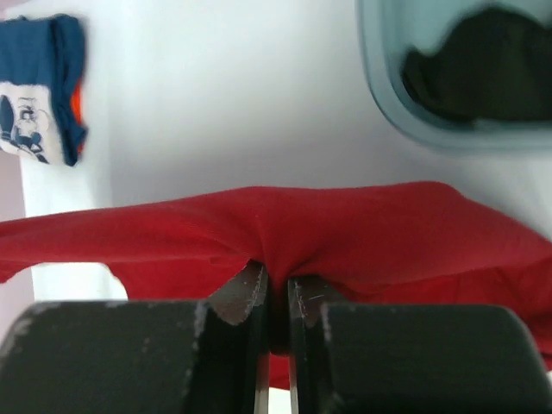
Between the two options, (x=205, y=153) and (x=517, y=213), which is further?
(x=205, y=153)

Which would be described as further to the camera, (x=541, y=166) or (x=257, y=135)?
(x=257, y=135)

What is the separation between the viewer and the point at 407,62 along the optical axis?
0.996 feet

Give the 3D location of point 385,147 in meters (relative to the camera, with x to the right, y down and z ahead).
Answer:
(0.113, -0.082, 0.352)

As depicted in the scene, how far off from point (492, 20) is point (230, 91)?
29.0cm

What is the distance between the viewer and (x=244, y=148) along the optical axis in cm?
42.8

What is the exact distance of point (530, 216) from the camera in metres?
0.301

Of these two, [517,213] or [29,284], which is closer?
[517,213]

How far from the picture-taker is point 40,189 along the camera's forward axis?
2.107ft

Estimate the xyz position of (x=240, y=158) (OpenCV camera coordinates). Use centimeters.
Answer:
(-5.0, -8.6, 43.2)

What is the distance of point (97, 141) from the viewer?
55.1cm

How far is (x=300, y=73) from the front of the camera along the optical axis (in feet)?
1.260

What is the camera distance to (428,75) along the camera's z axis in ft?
0.967

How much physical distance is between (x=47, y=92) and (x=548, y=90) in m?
0.660

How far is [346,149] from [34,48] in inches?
20.89

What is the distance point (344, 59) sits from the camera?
0.360 m

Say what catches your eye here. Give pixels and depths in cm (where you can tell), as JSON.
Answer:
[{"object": "teal tub", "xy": [379, 103]}, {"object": "black t-shirt", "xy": [483, 70], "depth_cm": 27.0}]

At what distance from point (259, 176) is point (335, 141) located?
0.346ft
